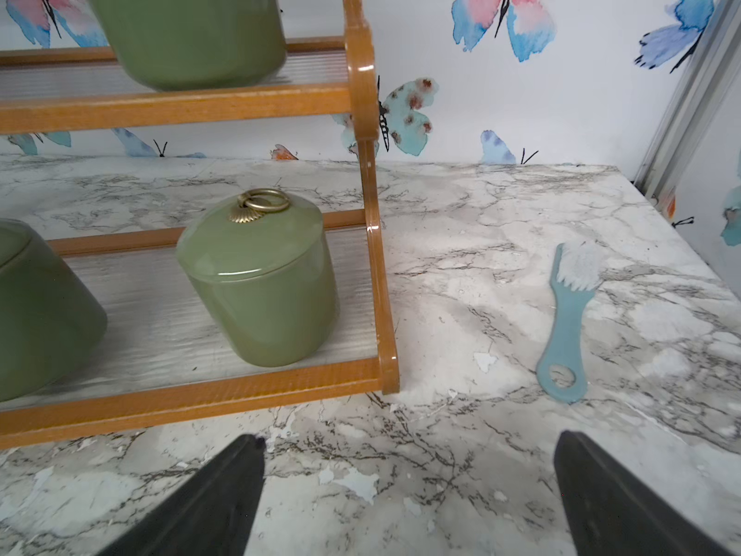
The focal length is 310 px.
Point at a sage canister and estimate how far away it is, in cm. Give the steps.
Pixel: (253, 251)
Edges: (208, 311), (326, 241)
Apparent size = sqrt((326 - 208)^2 + (311 - 241)^2) = 137 px
Real size ≈ 7.0 cm
Distance = focal length * real size / apparent size = 310 * 7.0 / 137 = 15.8 cm
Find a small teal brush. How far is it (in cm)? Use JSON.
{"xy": [577, 261], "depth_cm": 29.5}
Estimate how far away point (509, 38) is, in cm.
36.4
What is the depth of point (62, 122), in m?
0.114
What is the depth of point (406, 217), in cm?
35.4
